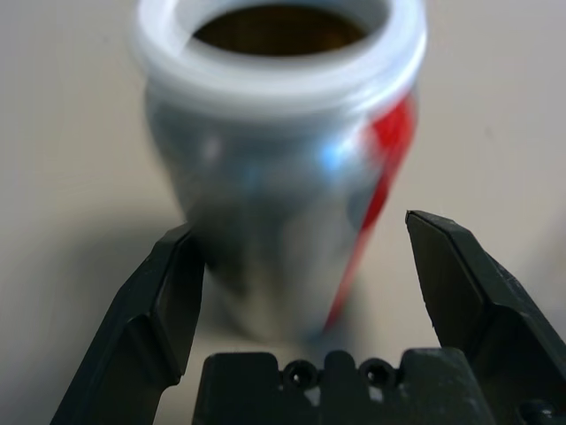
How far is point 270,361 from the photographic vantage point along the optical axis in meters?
0.062

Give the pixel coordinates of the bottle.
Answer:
[283,168]

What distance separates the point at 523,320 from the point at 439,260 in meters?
0.030

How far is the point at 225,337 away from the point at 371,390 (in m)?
0.103

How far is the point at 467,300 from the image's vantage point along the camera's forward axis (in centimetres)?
8.3

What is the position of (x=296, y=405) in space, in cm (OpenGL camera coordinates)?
(0.2, -3.0, -5.5)

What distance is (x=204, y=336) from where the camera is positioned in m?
0.149

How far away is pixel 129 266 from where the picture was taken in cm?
15.9

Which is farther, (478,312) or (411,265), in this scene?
(411,265)

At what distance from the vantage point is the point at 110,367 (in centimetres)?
6.8

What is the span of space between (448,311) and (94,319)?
13.7cm

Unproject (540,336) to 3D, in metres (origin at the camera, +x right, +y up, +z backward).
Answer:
(0.050, -0.024, -0.067)

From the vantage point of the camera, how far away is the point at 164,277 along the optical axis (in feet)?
0.284

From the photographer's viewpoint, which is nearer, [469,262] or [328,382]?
[328,382]

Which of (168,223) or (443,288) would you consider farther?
(168,223)

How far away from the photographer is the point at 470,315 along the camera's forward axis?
0.081 m

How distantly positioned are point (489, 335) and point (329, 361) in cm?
4.2

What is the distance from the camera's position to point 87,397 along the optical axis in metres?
0.062
